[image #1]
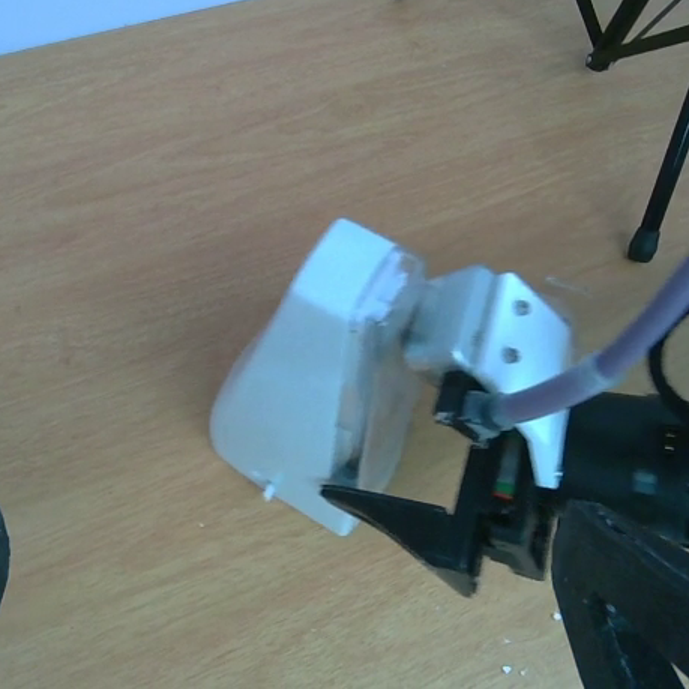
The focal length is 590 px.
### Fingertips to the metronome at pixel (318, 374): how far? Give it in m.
0.144 meters

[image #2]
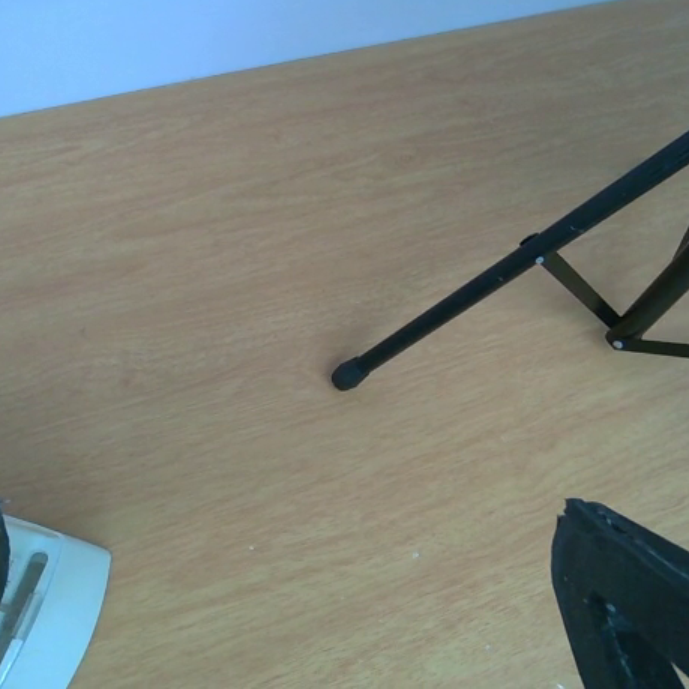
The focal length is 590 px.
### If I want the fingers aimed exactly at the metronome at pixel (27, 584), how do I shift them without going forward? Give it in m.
left 0.123 meters; down 0.165 meters

